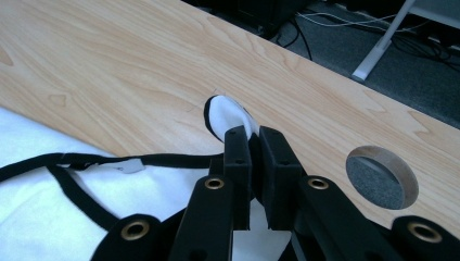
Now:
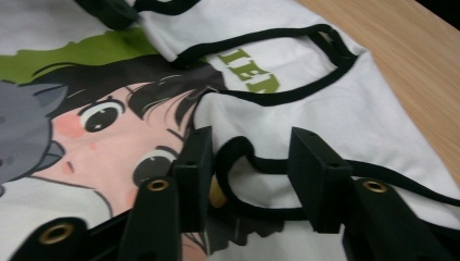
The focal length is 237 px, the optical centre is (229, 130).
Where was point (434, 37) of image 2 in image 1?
[244, 71]
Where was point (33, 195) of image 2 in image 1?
out of view
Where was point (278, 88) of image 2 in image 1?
out of view
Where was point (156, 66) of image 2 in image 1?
out of view
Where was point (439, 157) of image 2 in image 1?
out of view
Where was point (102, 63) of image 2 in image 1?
out of view
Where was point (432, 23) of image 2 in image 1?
[246, 50]
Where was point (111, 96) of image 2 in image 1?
out of view
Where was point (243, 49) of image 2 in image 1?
out of view
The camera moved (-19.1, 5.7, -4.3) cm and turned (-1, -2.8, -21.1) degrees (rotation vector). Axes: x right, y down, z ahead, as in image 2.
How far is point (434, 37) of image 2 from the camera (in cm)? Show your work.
Same point in image 1: (244, 71)
Lens distortion: small
Without the rotation = (244, 71) rotated by (1, 2.8, 21.1) degrees = (277, 78)
Disparity in x = 277 − 434 = -157 px
Pixels from centre = 277 − 229 = 48 px
Depth = (focal length × move right − pixels from centre × move ahead) / disparity = (237 × (-19.1) − 48 × (-4.3)) / (-157) = (-4526.7 − (-206.4)) / (-157) = -4320.3 / (-157) = 27.5 cm
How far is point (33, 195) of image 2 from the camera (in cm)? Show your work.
Same point in image 1: out of view, so can't triangulate
Estimated depth ≈ 10.3 cm
